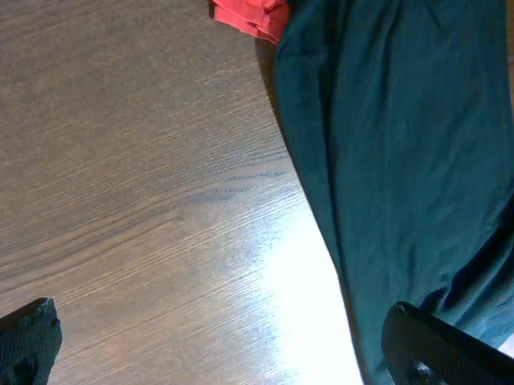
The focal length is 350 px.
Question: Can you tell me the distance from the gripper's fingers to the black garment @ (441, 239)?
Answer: 12.8 inches

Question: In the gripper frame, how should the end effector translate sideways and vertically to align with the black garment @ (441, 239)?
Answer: 8.4 inches right; 4.4 inches down

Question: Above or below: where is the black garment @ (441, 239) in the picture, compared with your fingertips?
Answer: above

